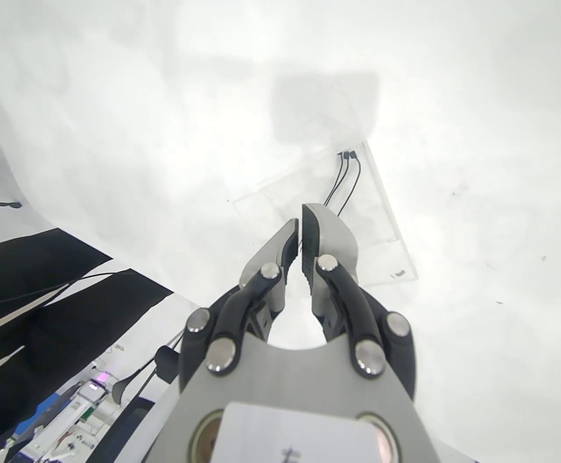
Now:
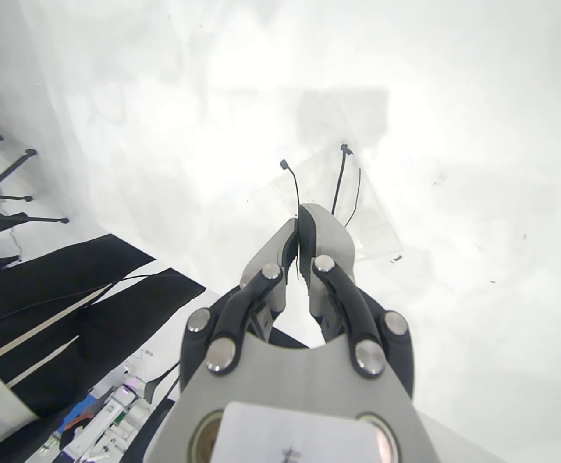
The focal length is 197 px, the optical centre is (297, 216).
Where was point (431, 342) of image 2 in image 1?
[424, 357]
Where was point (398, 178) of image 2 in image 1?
[410, 187]
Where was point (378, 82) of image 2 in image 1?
[400, 67]
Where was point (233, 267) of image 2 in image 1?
[211, 274]
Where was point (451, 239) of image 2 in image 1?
[461, 257]
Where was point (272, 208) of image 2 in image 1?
[259, 212]
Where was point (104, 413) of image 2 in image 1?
[69, 410]
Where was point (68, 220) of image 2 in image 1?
[20, 204]
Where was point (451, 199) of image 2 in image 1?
[468, 214]
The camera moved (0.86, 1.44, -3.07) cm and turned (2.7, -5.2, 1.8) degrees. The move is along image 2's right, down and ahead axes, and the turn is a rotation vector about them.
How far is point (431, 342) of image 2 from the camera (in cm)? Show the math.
Same point in image 1: (424, 357)
Lens distortion: small
Without the rotation = (424, 357) rotated by (-2.7, 5.2, -1.8) degrees = (462, 377)
Disparity in y = 377 - 342 = 35 px
Pixels from centre = 377 - 216 = 161 px
Depth = (focal length * move down - pixels from centre * move ahead) / disparity = (197 * 1.44 - 161 * (-3.07)) / 35 = (283.68 - (-494.27)) / 35 = 777.95 / 35 = 22.2 cm
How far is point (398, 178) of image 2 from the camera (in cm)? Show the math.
Same point in image 1: (410, 187)
Lens distortion: small
Without the rotation = (410, 187) rotated by (-2.7, 5.2, -1.8) degrees = (433, 191)
Disparity in x = 433 - 398 = 35 px
Pixels from centre = 433 - 297 = 136 px
Depth = (focal length * move right - pixels from centre * move ahead) / disparity = (197 * 0.86 - 136 * (-3.07)) / 35 = (169.42 - (-417.52)) / 35 = 586.94 / 35 = 16.8 cm
